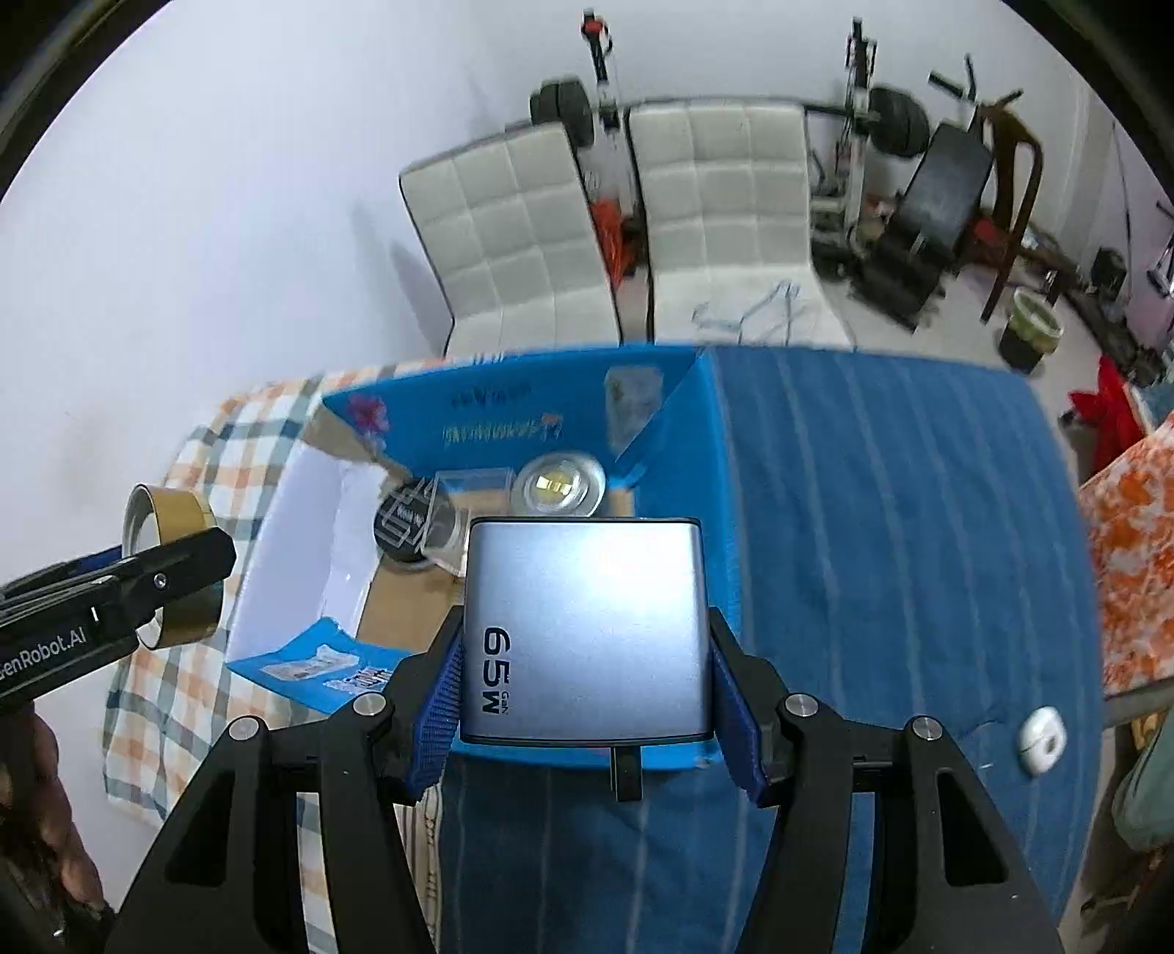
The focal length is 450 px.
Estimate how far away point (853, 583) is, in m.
0.29
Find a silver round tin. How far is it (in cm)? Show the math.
Position in the image: (564, 481)
Edges: (514, 483), (605, 485)
Span in the image = sqrt((605 - 514)^2 + (485 - 483)^2) = 91 px
Actual span ≈ 6.5 cm
Depth = focal length * actual span / span in the image = 450 * 6.5 / 91 = 32.1 cm
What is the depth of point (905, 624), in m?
0.26
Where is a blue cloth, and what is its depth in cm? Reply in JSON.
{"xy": [915, 558], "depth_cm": 28.1}
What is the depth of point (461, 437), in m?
0.34
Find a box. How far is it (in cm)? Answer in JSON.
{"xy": [323, 621], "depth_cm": 32.9}
